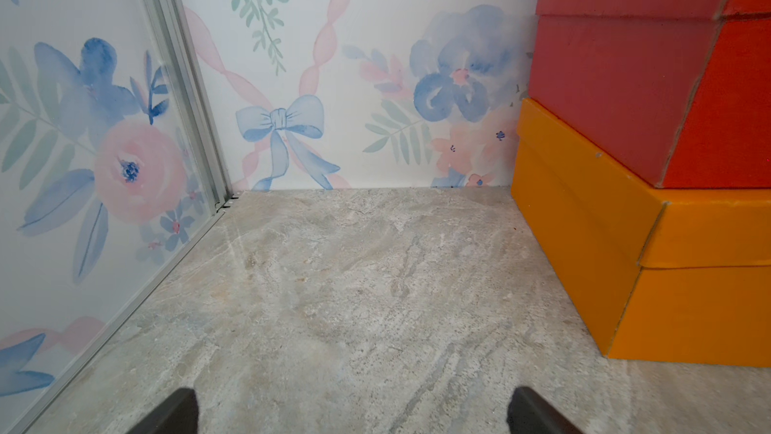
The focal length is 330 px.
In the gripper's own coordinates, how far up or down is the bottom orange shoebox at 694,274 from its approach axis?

Down: 25 mm.

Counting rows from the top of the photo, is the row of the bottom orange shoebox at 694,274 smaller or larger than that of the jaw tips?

Smaller.

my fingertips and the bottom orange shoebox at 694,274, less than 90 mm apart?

No.

